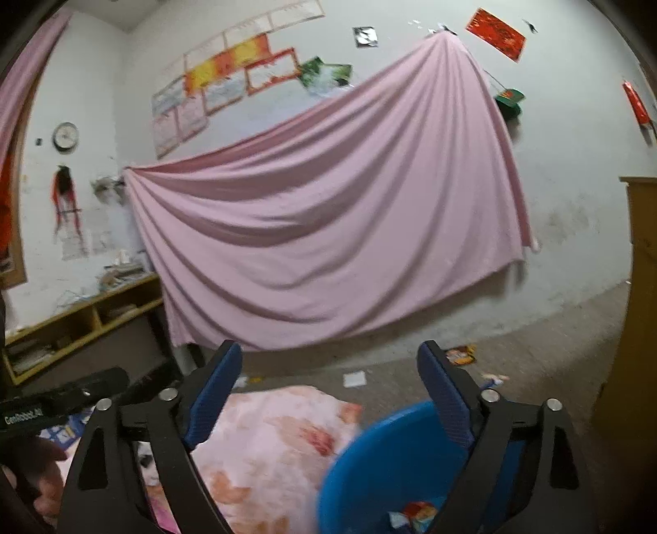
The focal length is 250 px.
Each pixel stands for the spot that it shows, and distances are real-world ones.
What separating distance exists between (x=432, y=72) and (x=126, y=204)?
188.6cm

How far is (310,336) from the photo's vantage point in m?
1.07

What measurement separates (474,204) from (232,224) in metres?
1.03

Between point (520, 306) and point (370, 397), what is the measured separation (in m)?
0.85

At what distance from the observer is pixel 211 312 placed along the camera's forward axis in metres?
1.11

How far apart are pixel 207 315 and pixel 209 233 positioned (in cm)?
39.3

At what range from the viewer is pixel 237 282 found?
109.3 cm

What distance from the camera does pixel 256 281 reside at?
1.09 metres

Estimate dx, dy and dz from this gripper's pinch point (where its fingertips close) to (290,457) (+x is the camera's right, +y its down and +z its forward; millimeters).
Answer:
(-42, 171, 100)

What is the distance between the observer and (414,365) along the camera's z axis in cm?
107.3

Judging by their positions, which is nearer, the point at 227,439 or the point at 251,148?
the point at 227,439

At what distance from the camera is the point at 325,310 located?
3.446 ft

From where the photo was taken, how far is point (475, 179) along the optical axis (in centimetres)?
83.5

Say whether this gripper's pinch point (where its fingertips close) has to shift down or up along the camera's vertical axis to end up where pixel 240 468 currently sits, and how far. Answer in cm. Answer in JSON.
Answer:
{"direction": "down", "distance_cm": 17.5}

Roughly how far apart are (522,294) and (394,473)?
1113 mm

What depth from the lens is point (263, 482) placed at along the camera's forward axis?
182 millimetres

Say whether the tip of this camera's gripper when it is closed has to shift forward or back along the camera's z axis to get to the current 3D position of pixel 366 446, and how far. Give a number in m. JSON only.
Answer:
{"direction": "forward", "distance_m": 0.138}

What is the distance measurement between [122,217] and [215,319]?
1014mm

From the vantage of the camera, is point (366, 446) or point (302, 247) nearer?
point (366, 446)

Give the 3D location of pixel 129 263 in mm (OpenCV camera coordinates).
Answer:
(-1084, -55, 1081)

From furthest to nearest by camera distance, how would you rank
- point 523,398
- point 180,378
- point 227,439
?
point 180,378, point 523,398, point 227,439

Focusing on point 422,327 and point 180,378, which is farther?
point 180,378

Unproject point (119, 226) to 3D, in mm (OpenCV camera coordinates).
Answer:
(-1334, -306, 1204)

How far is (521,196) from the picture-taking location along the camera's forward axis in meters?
0.77

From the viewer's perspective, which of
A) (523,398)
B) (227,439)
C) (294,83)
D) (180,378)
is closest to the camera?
(227,439)

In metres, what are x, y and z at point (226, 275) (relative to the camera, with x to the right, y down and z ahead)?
(-0.455, 0.009, 1.096)

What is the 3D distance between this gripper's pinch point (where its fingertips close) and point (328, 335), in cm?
95.2
